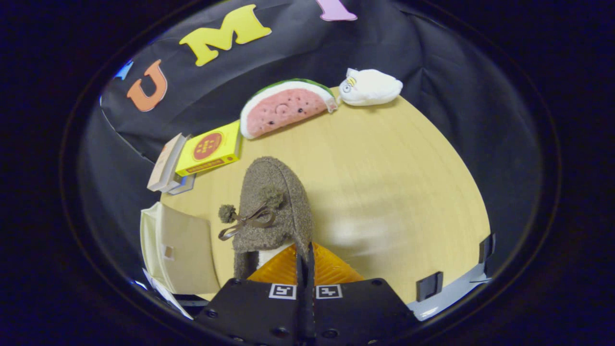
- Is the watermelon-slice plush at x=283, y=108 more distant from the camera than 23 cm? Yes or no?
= Yes.
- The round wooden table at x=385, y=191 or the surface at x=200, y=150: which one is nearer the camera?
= round wooden table at x=385, y=191
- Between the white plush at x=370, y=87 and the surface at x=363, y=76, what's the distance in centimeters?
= 5
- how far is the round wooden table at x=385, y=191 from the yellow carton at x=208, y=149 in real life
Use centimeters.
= 52
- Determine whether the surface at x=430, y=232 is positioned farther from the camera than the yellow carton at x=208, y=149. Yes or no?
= No.
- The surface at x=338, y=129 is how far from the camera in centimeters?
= 40
